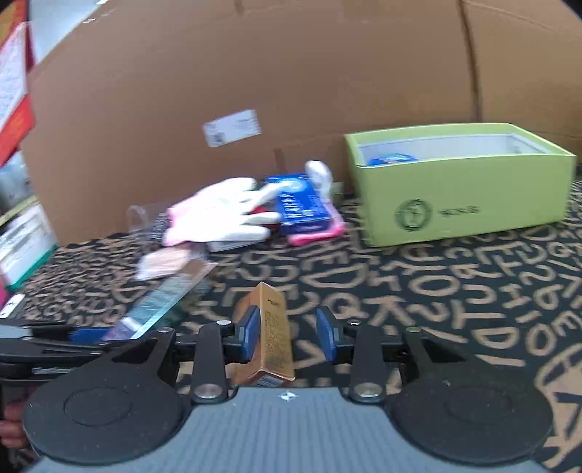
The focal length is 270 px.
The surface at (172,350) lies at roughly 0.080 metres from the camera.
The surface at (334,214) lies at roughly 0.306 metres from the camera.
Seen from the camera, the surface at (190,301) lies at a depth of 0.247 metres.
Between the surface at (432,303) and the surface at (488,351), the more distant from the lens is the surface at (432,303).
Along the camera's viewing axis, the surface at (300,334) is 0.196 metres out.
